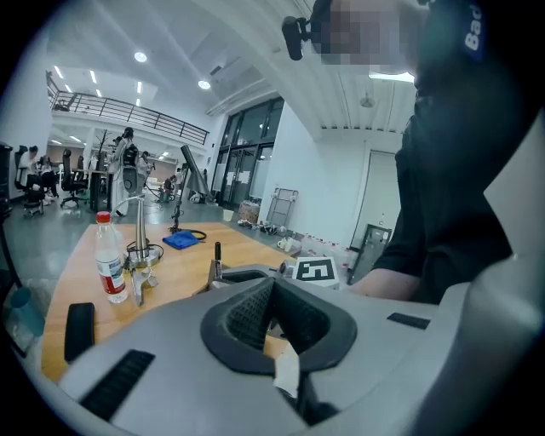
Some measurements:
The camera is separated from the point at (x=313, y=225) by 2692 millimeters.
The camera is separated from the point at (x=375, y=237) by 1813 millimeters.
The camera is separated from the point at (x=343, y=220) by 2383 millimeters.
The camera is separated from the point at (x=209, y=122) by 4591 millimeters.
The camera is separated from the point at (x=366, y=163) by 2111 millimeters.
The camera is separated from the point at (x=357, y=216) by 2243 millimeters.
